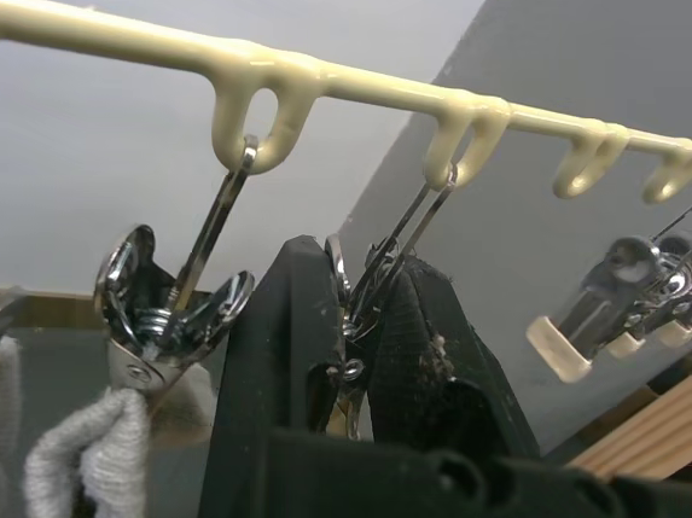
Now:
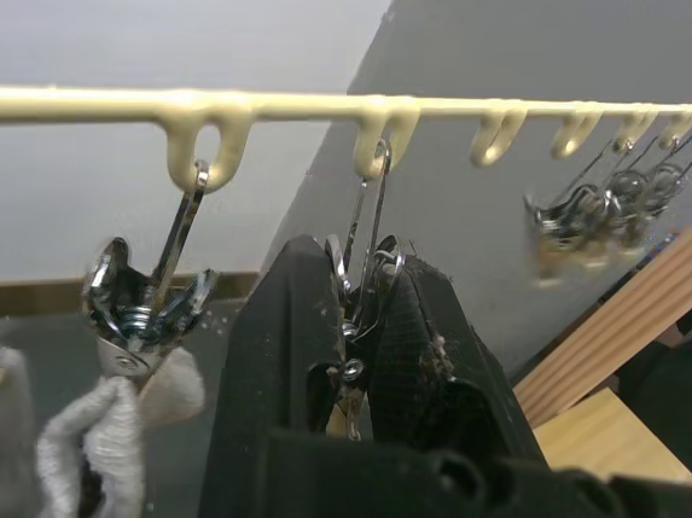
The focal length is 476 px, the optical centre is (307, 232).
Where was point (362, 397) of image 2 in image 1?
on the gripper
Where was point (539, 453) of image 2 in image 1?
on the gripper
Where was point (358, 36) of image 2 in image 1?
[421, 68]
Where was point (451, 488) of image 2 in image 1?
on the gripper
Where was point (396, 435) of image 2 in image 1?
on the gripper
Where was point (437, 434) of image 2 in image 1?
on the gripper
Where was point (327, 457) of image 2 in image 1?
on the gripper
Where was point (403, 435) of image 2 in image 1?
on the gripper
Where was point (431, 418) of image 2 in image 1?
on the gripper
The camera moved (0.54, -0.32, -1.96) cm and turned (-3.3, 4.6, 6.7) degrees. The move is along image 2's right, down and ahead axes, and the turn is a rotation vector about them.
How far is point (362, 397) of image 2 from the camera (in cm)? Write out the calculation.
In image 1: it moves with the camera, so can't triangulate
Depth by eye ≈ 9.2 cm
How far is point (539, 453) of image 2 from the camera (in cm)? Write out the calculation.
In image 1: it moves with the camera, so can't triangulate
Depth by eye ≈ 6.3 cm
